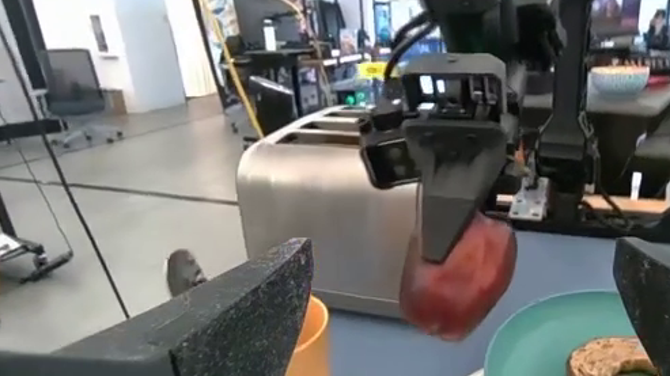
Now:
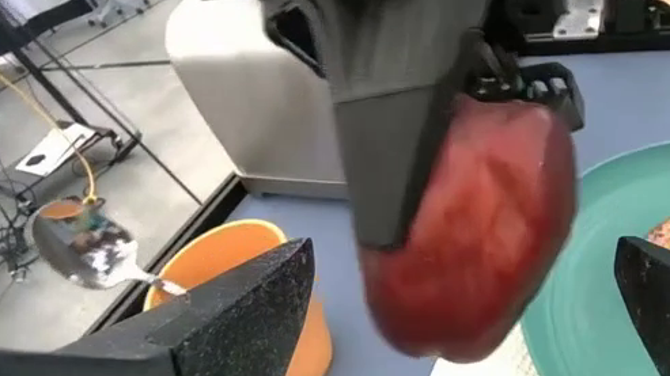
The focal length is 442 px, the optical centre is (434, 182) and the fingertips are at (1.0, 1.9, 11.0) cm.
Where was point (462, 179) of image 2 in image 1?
[474, 243]
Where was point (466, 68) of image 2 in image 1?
[486, 198]
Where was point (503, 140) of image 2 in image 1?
[492, 231]
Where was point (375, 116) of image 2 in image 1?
[444, 206]
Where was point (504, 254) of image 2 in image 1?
[484, 281]
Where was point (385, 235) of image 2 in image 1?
[437, 255]
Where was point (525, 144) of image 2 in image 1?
[501, 236]
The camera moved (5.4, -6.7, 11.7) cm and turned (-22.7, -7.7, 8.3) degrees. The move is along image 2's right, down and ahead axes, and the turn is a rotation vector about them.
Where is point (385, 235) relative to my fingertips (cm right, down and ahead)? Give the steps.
Match in image 1: (437, 255)
Lens distortion: small
With the camera's turn undone = (437, 255) rotated by (22.7, 7.7, -8.3) degrees = (496, 72)
Shift in y = 72 - 235 = -163 px
Pixels from centre = 72 - 182 = -110 px
Depth = (focal length * move down - pixels from centre * move ahead) / shift = (442 * (-6.7) - (-110) * 11.7) / (-163) = (-2961.4 - (-1287)) / (-163) = -1674.4 / (-163) = 10.3 cm
Right of the camera = (x - centre x) * depth / focal length = (385 - 434) * 10.3 / 442 = -1.1 cm
Down from the camera = (y - centre y) * depth / focal length = (235 - 182) * 10.3 / 442 = 1.2 cm
Offset = (right, down, depth) - fingertips = (-1.1, 1.2, 10.3) - (1.0, 1.9, 11.0) = (-2.1, -0.7, -0.7) cm
Between the fingers? maybe
